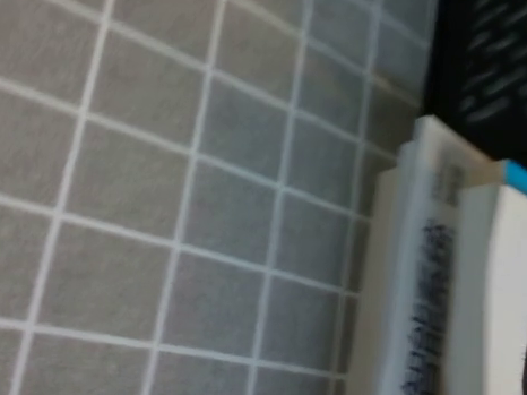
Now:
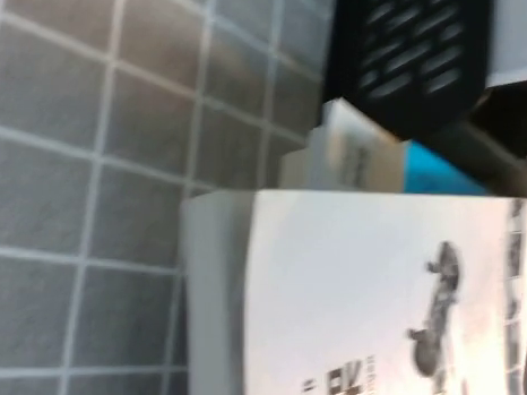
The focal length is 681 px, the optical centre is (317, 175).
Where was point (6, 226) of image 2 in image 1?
[105, 206]
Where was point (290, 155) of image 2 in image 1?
[386, 173]
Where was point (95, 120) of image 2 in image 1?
[196, 120]
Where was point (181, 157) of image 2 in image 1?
[276, 164]
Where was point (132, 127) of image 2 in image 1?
[231, 130]
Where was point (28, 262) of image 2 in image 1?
[123, 240]
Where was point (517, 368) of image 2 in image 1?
out of view
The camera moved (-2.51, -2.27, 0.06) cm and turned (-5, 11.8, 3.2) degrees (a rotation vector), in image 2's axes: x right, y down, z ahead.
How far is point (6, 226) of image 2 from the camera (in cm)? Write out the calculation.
In image 1: (105, 206)
Lens distortion: small
Corrected for the turn = (105, 206) rotated by (5, -11.8, -3.2) degrees = (-61, 164)
Parallax in x = -61 - 6 = -67 px
Pixels from centre = -61 - 317 = -378 px
Depth = (focal length · move right - pixels from centre · move ahead) / parallax = (681 · (-2.51) - (-378) · 0.06) / (-67) = (-1709.31 - (-22.68)) / (-67) = -1686.63 / (-67) = 25.2 cm
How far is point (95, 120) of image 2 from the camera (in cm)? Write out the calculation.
In image 1: (196, 120)
Lens distortion: small
Corrected for the turn = (196, 120) rotated by (5, -11.8, -3.2) degrees = (36, 66)
Parallax in x = 36 - 95 = -59 px
Pixels from centre = 36 - 317 = -281 px
Depth = (focal length · move right - pixels from centre · move ahead) / parallax = (681 · (-2.51) - (-281) · 0.06) / (-59) = (-1709.31 - (-16.86)) / (-59) = -1692.45 / (-59) = 28.7 cm
